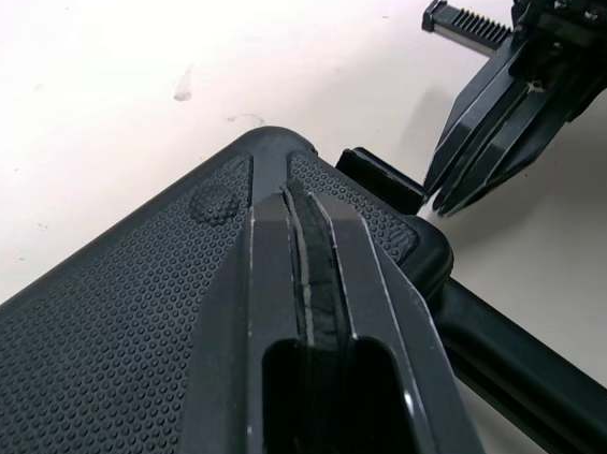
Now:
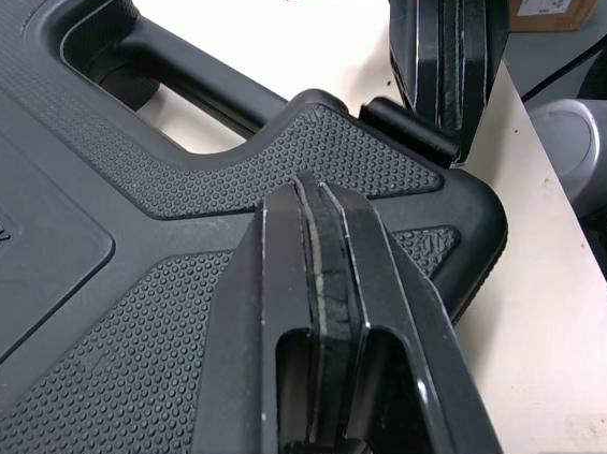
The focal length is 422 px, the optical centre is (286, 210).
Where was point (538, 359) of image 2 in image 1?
out of view
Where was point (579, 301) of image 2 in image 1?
out of view
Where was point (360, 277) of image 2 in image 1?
on the gripper
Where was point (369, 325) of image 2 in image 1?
on the gripper
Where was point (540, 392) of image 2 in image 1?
out of view
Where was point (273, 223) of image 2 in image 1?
on the gripper
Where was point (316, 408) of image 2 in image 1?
on the gripper
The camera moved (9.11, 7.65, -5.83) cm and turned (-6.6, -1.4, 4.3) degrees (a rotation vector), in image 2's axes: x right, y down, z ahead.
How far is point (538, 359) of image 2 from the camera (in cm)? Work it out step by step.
In image 1: out of view, so can't triangulate
Depth ≈ 14.1 cm
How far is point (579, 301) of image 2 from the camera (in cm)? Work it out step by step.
In image 1: out of view, so can't triangulate
Depth ≈ 14.9 cm
